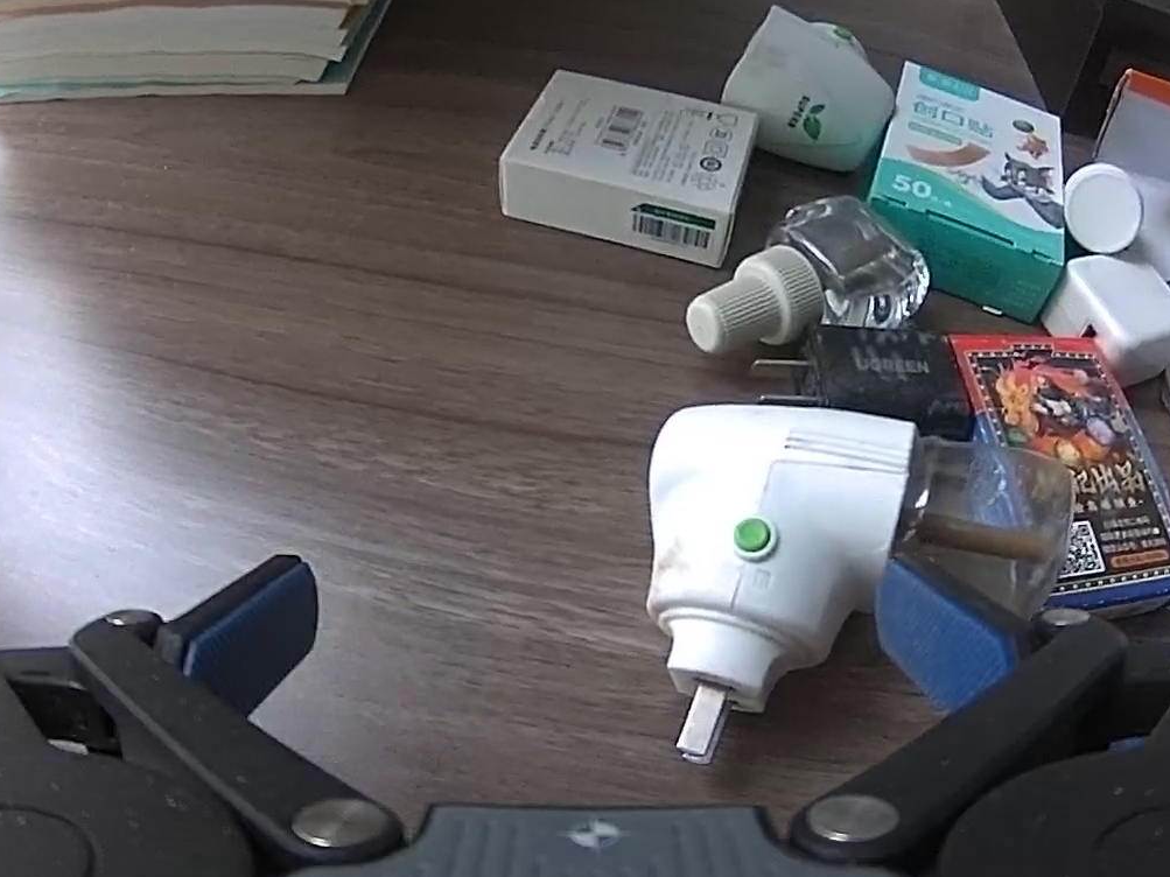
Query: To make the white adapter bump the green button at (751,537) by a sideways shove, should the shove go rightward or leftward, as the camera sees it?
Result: leftward
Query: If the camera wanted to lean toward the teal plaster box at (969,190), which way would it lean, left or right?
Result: right
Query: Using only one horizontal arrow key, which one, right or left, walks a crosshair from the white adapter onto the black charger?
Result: left
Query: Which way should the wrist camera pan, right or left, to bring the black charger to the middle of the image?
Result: right
